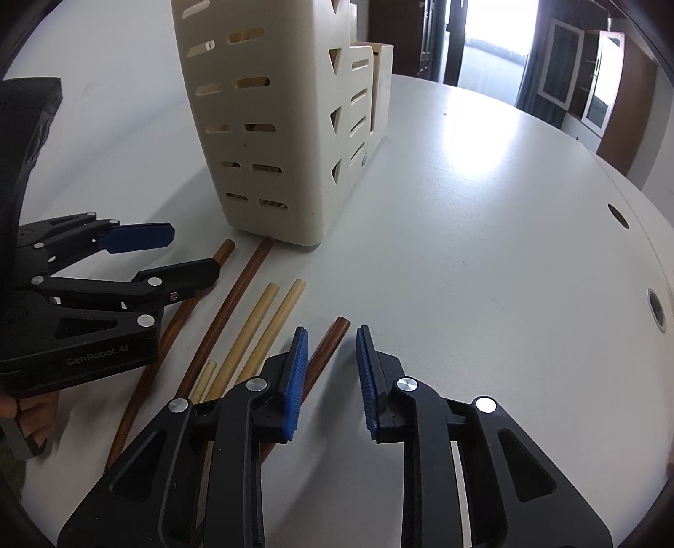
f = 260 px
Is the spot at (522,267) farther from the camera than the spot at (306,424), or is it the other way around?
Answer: spot at (522,267)
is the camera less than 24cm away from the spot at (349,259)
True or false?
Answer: true
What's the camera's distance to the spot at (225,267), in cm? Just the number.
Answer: 15.9
